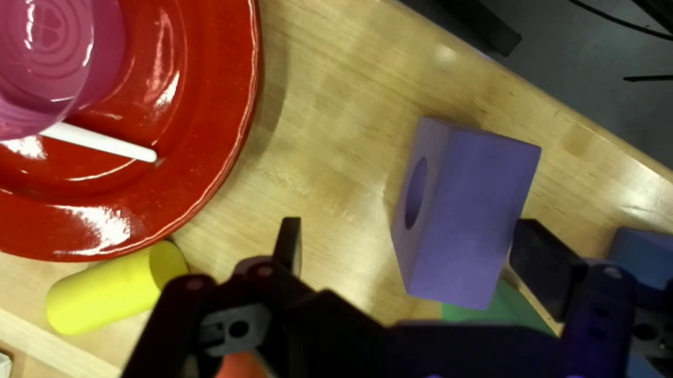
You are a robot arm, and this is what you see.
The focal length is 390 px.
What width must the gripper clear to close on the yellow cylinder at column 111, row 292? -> Around 36 millimetres
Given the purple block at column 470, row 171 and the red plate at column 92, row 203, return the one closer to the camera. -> The purple block
